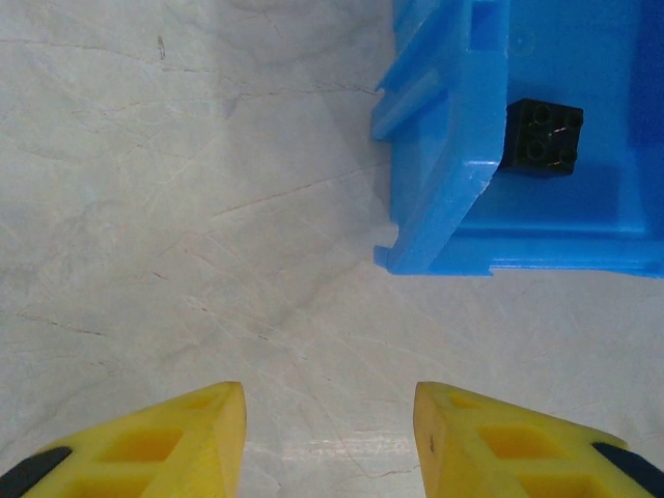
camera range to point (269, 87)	19.6 cm
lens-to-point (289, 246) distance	20.3 cm
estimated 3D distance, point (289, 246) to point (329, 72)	8.7 cm
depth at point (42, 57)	18.4 cm
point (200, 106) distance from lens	19.3 cm
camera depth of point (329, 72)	19.8 cm
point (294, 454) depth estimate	21.2 cm
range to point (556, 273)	22.0 cm
